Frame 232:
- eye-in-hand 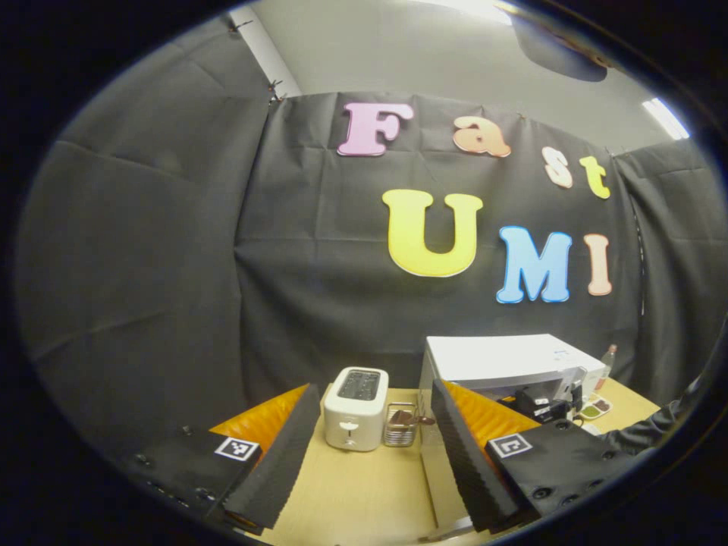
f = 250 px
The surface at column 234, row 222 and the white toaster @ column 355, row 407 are 700 mm apart.
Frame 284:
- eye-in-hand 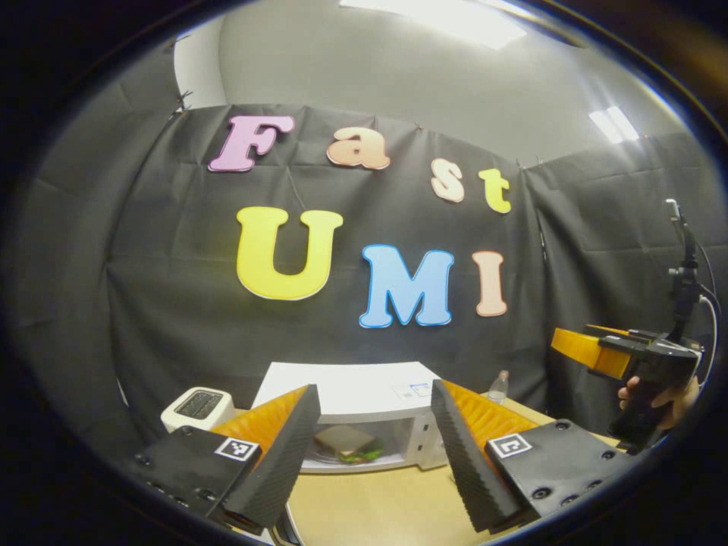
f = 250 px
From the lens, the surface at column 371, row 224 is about 827 mm away.
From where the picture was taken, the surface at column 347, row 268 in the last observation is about 784 mm away.
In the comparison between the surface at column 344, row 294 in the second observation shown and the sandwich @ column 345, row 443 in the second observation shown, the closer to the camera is the sandwich @ column 345, row 443 in the second observation shown.
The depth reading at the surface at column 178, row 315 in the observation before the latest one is 488 mm.
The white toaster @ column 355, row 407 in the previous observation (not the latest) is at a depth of 418 mm.
